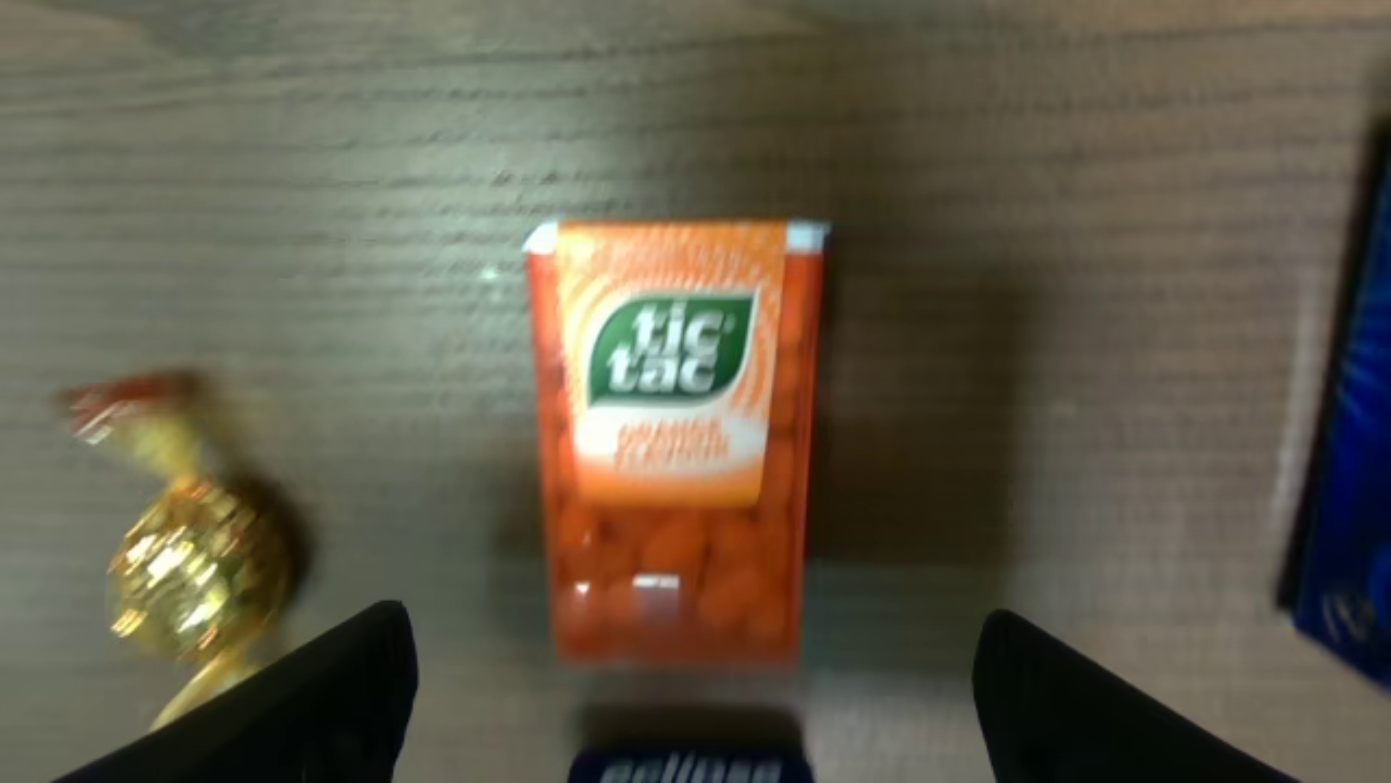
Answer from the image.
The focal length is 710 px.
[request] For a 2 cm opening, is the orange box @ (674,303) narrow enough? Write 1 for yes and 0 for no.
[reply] 0
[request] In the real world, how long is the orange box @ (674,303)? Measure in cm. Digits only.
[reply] 6.3
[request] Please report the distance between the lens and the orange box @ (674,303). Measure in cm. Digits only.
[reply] 9.2
